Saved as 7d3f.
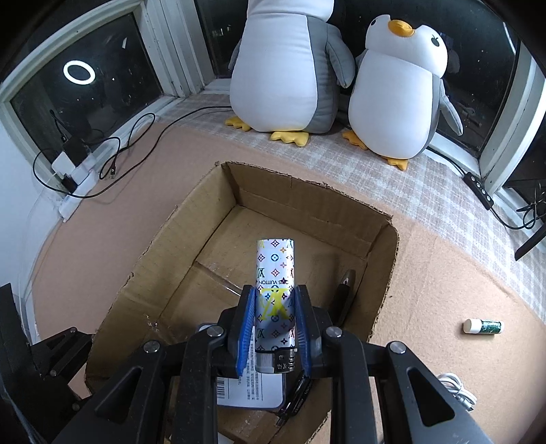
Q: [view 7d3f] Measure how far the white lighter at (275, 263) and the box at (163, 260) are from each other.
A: About 4.4 in apart.
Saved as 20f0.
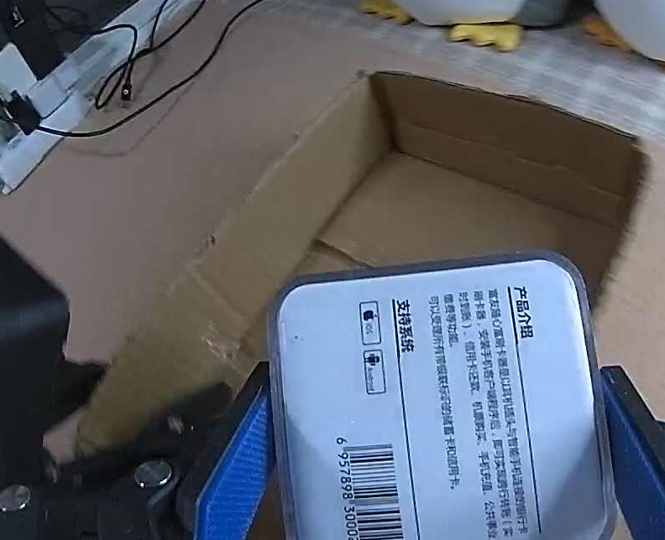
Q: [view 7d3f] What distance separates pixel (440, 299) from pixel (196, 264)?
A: I'd say 10.1 in.
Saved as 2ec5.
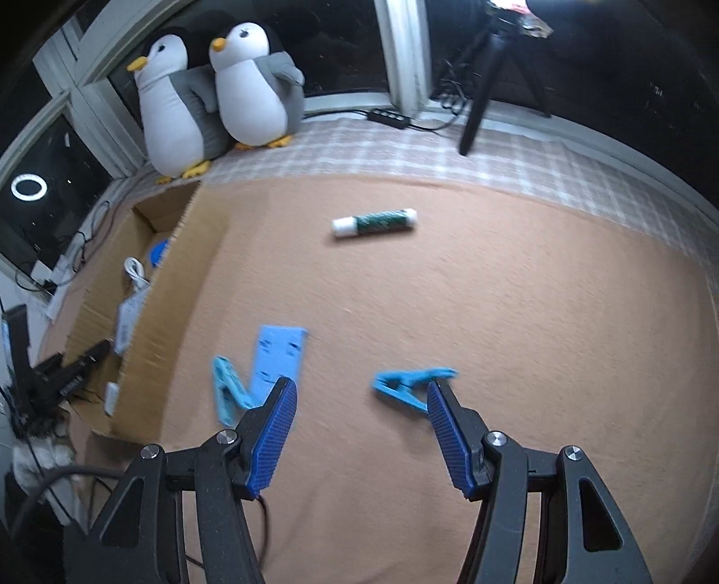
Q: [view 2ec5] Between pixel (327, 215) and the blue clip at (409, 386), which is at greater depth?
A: I'd go with pixel (327, 215).
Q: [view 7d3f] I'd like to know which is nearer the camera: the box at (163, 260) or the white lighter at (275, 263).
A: The white lighter is nearer the lens.
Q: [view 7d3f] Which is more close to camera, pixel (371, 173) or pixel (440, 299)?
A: That would be pixel (440, 299).
